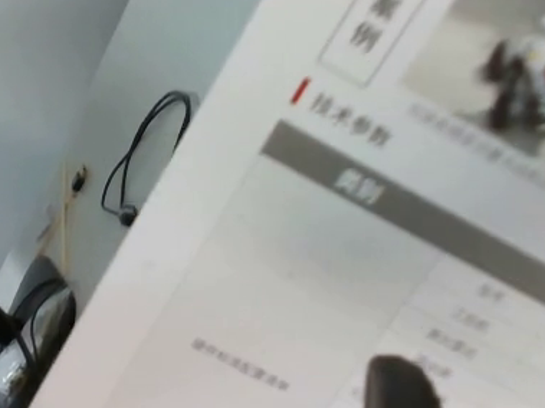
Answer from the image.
which is nearer, the point at (32, 335) or the point at (28, 19)

The point at (32, 335).

Tell me which of the point at (23, 364) and the point at (88, 32) sits nearer to the lens.

The point at (23, 364).

distance from the point at (28, 19) to the point at (108, 52)?

About 18.4 cm.

Depth estimate for the point at (184, 121), please.

About 81.5 cm.

Could you work out the distance between the point at (88, 32) and the point at (32, 335)?

About 55.1 cm.

